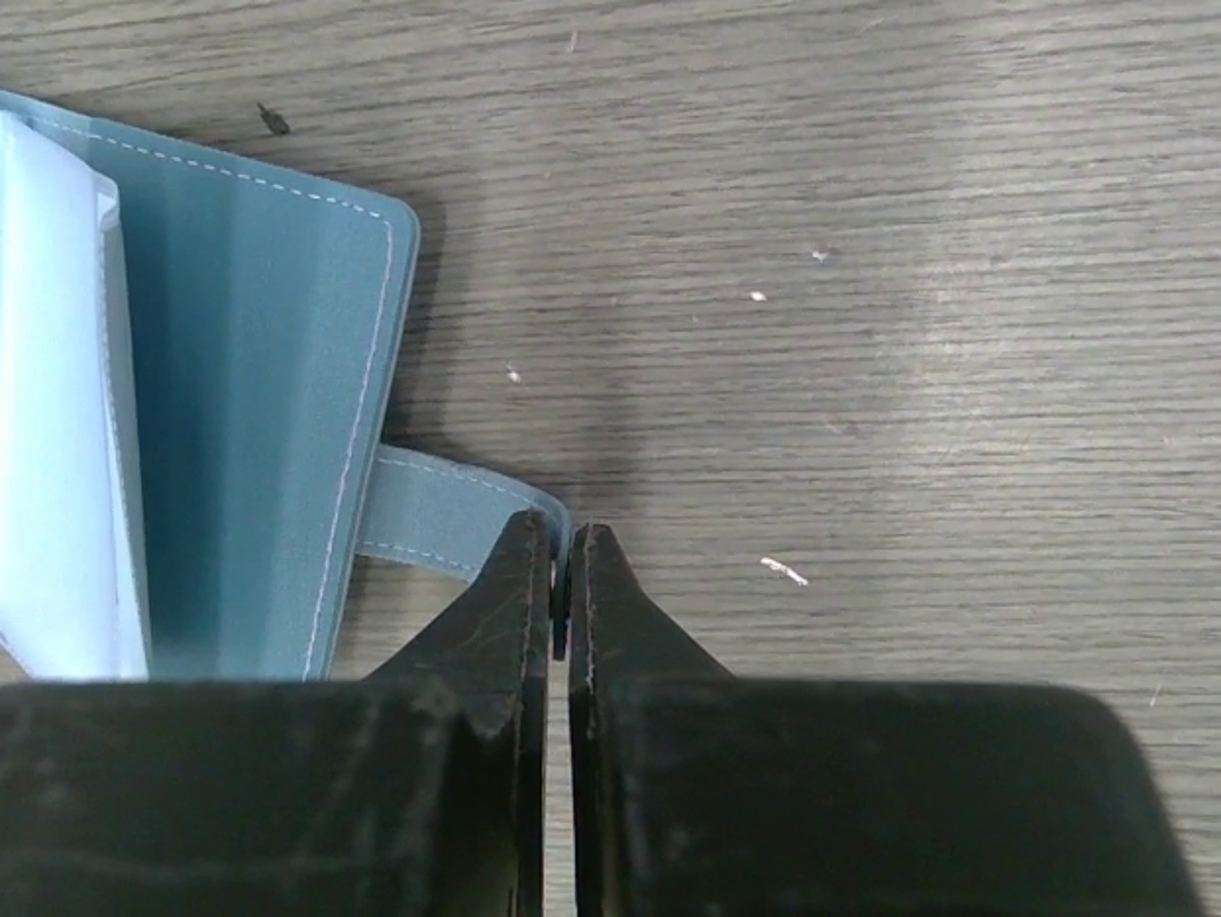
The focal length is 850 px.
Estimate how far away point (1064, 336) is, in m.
0.141
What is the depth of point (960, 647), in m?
0.158
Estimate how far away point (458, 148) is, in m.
0.145
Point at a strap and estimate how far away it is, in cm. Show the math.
Position in the image: (440, 503)
Endpoints: (453, 574), (480, 468)
Span in pixels = sqrt((480 - 453)^2 + (574 - 468)^2) = 109 px
True span ≈ 2.1 cm
Distance from the camera = focal length * true span / span in pixels = 850 * 2.1 / 109 = 16.4 cm
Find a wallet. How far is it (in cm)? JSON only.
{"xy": [77, 307], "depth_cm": 13.8}
